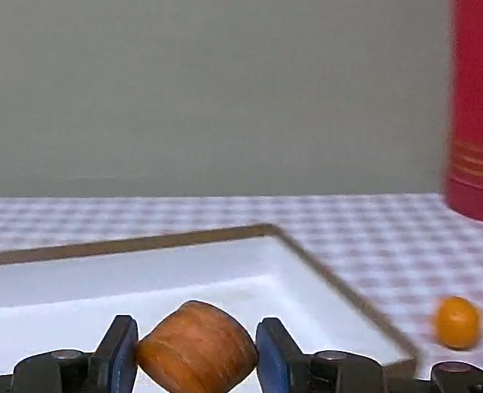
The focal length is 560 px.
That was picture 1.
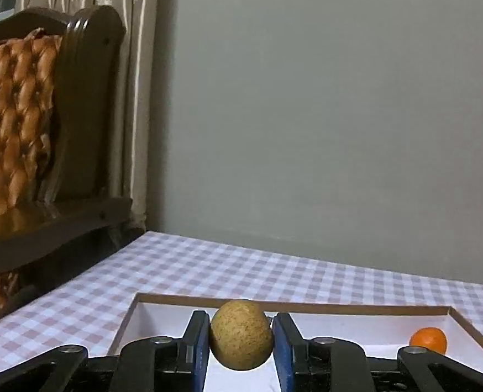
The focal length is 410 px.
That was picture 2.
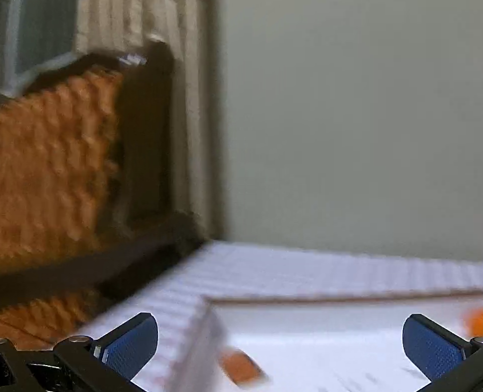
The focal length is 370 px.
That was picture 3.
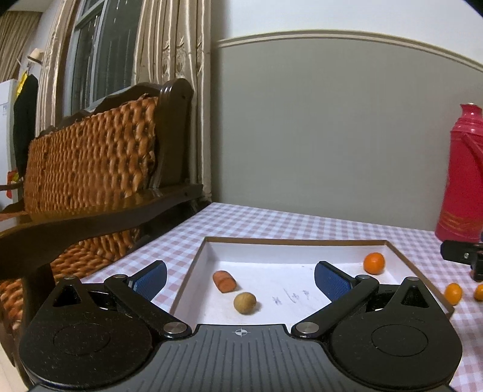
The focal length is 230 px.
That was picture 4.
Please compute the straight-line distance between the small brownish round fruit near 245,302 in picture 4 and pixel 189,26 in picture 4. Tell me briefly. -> It's about 814 mm.
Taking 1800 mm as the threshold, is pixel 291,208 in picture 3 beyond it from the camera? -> no
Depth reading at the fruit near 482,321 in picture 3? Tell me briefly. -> Approximately 304 mm.
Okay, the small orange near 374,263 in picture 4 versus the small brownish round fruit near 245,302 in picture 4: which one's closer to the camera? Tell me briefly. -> The small brownish round fruit is closer.
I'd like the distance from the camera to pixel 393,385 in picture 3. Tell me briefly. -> I'd say 269 mm.
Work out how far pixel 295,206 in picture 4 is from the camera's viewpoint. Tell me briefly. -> Its depth is about 674 mm.
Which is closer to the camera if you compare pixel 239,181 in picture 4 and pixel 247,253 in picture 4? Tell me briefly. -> Should be pixel 247,253 in picture 4.
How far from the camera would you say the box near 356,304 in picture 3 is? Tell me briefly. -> Approximately 355 mm.
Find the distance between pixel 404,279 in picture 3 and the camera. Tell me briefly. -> The camera is 500 mm from pixel 404,279 in picture 3.
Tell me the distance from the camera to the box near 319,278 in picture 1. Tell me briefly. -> Around 380 mm.
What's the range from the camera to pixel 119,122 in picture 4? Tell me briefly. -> Looks like 629 mm.
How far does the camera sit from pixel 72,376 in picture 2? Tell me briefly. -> 80 mm from the camera.
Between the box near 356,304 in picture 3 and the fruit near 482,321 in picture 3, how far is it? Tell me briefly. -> Close to 135 mm.
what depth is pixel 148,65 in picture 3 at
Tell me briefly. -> Somewhere near 639 mm.
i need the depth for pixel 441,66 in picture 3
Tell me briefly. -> 552 mm.
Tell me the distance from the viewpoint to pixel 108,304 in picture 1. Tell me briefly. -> That's 407 mm.
